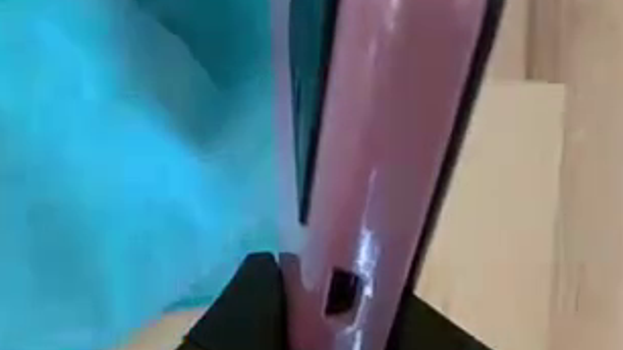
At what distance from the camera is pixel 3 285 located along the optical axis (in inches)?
7.90

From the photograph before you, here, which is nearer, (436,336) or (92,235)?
(436,336)

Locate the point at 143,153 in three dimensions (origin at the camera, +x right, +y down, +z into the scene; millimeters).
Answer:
(-48, -6, 184)

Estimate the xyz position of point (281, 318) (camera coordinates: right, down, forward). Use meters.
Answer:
(-0.004, 0.017, 0.080)

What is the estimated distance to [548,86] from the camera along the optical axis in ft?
0.89

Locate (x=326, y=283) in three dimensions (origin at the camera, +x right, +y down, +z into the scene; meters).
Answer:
(0.001, 0.011, 0.065)

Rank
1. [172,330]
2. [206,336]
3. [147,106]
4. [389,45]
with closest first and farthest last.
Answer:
[389,45], [206,336], [147,106], [172,330]

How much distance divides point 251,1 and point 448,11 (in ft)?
0.54

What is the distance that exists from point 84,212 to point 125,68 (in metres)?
0.05

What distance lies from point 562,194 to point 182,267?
0.16 meters

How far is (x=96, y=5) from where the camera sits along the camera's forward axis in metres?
0.17

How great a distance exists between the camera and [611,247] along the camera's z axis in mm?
287

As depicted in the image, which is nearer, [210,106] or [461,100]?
[461,100]

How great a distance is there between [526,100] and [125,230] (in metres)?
0.17

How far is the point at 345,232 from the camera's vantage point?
6.1cm

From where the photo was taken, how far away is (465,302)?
27.0 centimetres

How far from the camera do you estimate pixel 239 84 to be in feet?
0.66

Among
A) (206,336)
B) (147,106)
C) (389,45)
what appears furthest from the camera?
(147,106)

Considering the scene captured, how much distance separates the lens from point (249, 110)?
0.20 meters

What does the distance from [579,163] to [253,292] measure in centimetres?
22.6

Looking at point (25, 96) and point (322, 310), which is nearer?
point (322, 310)

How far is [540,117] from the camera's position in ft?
0.90
